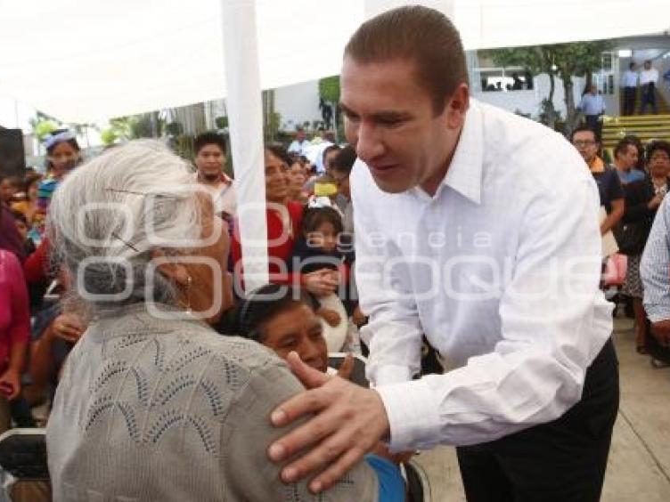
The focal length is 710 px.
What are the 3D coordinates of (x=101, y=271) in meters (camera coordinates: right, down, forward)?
(-0.40, 0.03, 1.22)

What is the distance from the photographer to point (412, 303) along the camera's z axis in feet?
6.54

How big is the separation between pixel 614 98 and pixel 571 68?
4.35 m

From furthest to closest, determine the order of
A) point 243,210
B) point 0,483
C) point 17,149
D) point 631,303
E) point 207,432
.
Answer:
point 17,149 > point 631,303 > point 243,210 > point 0,483 > point 207,432

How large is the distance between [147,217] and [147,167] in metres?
0.11

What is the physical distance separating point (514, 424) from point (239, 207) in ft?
7.93

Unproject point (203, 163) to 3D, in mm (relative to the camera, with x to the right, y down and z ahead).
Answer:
(-918, -613, 4953)

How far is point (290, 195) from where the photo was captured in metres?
4.72

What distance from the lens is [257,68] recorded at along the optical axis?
353 cm

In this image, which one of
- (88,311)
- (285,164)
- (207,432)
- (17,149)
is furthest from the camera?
(17,149)

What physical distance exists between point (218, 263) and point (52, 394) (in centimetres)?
237

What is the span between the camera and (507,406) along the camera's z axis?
137cm

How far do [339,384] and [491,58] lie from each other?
26.9 m

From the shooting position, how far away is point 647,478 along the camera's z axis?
12.4 feet

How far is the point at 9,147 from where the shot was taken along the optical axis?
10.8 m

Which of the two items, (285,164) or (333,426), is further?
(285,164)

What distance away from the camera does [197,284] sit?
1.30 m

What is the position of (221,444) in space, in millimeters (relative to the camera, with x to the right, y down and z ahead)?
(-169, 289, 1057)

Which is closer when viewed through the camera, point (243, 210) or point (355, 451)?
point (355, 451)

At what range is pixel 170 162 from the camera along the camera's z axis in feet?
4.30

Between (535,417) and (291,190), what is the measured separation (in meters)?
3.52

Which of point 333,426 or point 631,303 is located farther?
point 631,303

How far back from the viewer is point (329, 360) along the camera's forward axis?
2.97 meters
